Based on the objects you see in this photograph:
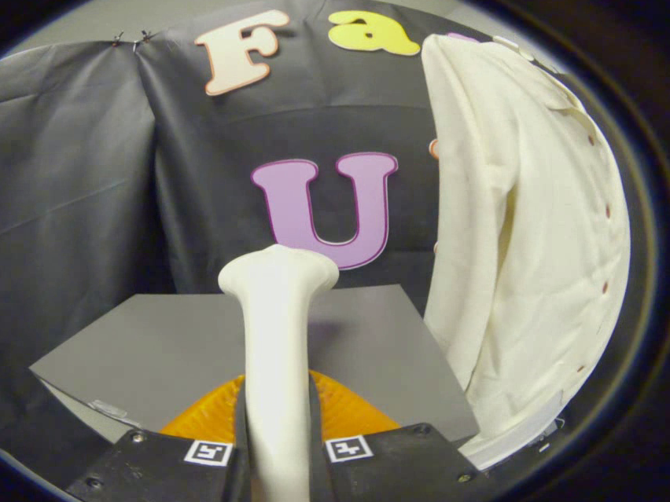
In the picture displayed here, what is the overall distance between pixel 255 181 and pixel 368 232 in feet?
0.921

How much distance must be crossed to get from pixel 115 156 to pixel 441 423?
70.9cm

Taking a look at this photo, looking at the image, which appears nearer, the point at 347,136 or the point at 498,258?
the point at 498,258

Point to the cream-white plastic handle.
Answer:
(275, 384)

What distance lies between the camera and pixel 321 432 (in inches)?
2.81

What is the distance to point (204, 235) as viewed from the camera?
55.7 cm

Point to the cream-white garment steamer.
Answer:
[277, 291]

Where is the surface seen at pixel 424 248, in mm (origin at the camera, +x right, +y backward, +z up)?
(204, -561, 9)

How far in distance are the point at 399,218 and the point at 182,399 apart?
1.722 ft

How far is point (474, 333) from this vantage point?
0.200 metres

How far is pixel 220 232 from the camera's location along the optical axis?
568mm

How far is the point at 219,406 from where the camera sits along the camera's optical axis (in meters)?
0.085

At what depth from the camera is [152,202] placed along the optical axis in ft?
1.523

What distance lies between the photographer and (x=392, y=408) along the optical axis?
0.559 feet

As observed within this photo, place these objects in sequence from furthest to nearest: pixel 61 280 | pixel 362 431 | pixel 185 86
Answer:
pixel 185 86 → pixel 61 280 → pixel 362 431

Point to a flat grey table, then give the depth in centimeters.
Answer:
(149, 353), 23.5 centimeters

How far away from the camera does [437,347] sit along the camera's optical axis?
248mm

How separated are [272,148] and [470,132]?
1.460ft

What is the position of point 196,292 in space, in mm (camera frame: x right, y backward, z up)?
(-339, -564, -117)

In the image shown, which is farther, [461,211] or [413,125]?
[413,125]

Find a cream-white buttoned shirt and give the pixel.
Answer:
(528, 236)
